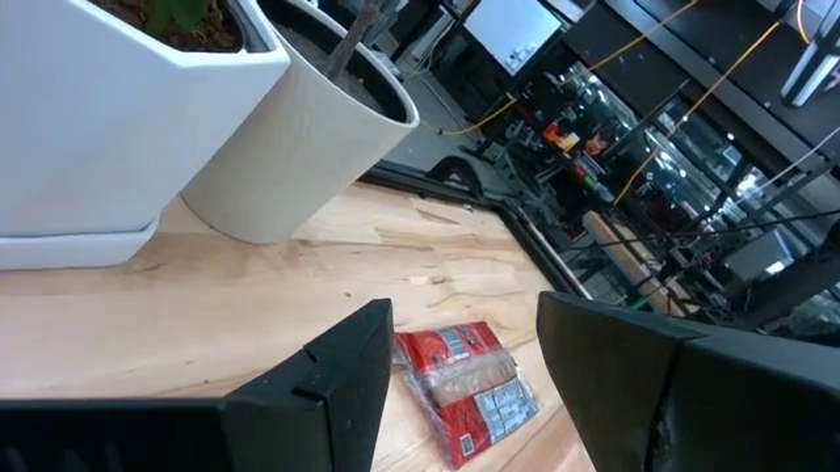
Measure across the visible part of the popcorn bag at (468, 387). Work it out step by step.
True size ~ 9.6 cm
Opposite edges: (438, 329), (496, 441)
Apparent size = sqrt((496 - 438)**2 + (441 - 329)**2) = 126 px
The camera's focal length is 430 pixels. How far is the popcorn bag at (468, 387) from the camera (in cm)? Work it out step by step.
Distance from the camera = focal length * true size / apparent size = 430 * 9.6 / 126 = 32.8 cm
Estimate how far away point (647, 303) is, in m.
1.296
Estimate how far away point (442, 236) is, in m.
0.506
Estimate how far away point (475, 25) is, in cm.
322.3
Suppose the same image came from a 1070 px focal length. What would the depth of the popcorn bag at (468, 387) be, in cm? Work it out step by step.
Distance from the camera = focal length * true size / apparent size = 1070 * 9.6 / 126 = 81.5 cm
